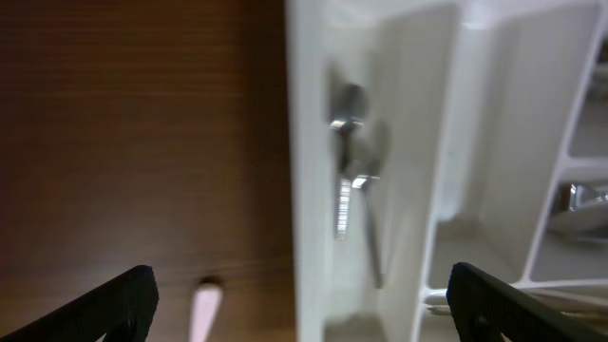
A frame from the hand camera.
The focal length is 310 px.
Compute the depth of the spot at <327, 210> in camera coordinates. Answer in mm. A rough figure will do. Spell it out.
Two hundred fifty-six millimetres.
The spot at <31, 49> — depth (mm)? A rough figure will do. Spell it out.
Two hundred one millimetres.
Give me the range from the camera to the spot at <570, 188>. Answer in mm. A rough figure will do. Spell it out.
Two hundred sixty millimetres.
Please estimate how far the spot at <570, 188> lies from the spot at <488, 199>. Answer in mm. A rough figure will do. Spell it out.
Seventy-nine millimetres.
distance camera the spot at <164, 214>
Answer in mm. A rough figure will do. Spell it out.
Two hundred forty-seven millimetres.
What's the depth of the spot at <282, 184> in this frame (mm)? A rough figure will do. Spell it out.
Two hundred forty-six millimetres.
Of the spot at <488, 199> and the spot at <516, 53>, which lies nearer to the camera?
The spot at <516, 53>.
